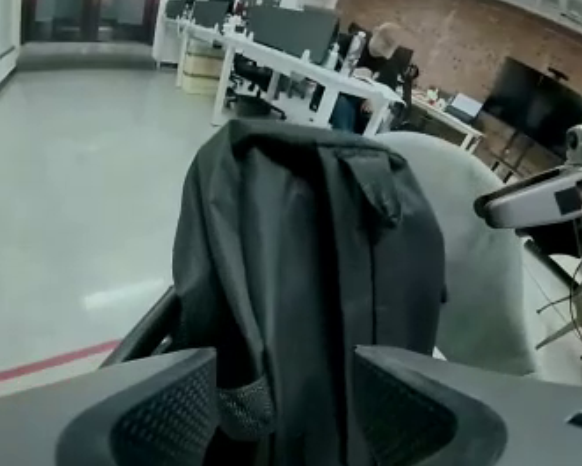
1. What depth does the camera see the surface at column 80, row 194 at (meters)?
Approx. 1.12 m
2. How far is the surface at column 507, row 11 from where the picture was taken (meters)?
Approx. 2.15 m
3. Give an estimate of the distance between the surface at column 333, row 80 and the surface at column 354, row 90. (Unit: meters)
Approx. 0.15 m
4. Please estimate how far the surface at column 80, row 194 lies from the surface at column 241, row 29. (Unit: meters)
Approx. 1.61 m
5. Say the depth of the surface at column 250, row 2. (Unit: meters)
Approx. 1.68 m
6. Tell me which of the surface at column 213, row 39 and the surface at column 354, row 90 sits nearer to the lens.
The surface at column 354, row 90
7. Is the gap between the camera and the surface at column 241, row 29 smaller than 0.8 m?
No
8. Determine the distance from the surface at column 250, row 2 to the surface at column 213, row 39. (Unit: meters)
Approx. 0.44 m
